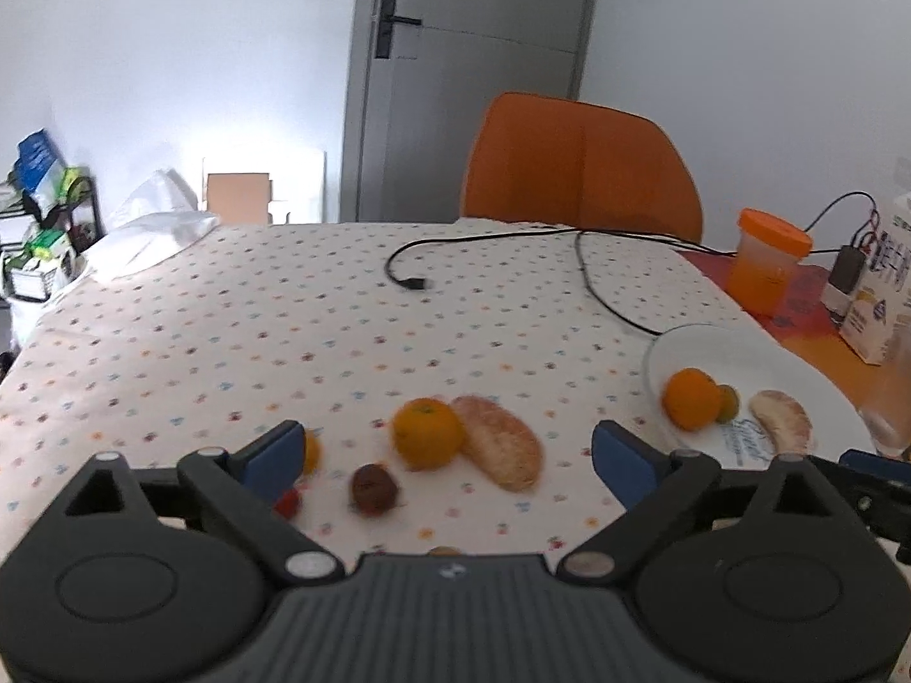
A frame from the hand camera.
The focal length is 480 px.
If the robot was trying to centre the plate at (712, 347), did its aim overshoot to the right?
[A] no [B] yes
A
Should a rope on the plate at (712, 347) be pulled leftwards to centre it in the frame?
[A] yes [B] no
A
